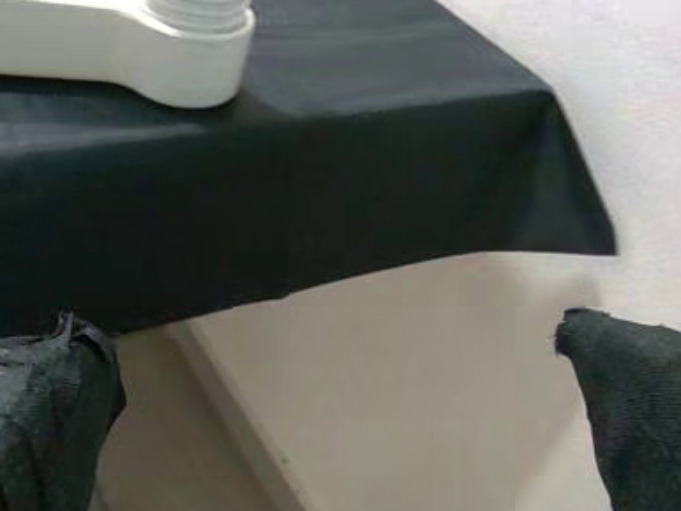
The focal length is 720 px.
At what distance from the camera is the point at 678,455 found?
0.080 metres

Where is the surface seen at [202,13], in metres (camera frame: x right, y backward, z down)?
(-0.059, -0.300, -0.102)

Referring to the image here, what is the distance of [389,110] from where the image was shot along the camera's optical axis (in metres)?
0.380

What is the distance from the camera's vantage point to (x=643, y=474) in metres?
0.086

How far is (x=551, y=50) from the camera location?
0.471 m

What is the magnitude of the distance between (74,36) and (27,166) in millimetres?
64

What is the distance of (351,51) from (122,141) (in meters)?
0.170

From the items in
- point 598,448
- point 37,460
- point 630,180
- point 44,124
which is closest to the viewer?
point 37,460

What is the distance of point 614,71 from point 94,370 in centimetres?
41.9

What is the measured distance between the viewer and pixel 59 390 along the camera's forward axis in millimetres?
80

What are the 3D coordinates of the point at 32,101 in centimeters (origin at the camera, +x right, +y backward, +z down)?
(-13.0, -29.4, -6.5)

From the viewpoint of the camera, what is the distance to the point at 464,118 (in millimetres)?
414

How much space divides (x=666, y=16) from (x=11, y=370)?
42.3cm

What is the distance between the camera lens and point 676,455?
0.263ft

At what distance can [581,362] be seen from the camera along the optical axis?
104 millimetres

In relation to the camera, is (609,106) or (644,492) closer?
(644,492)

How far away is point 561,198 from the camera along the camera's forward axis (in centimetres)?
46.0

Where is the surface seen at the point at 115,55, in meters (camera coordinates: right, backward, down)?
(-0.098, -0.308, -0.087)

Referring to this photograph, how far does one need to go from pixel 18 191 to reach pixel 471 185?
26.7cm

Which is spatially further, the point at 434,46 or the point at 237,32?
the point at 434,46

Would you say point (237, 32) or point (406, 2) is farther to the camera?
point (406, 2)

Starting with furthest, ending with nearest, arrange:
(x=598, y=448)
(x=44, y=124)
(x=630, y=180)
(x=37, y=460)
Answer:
(x=630, y=180) → (x=44, y=124) → (x=598, y=448) → (x=37, y=460)

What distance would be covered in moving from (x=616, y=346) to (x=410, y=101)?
309 mm
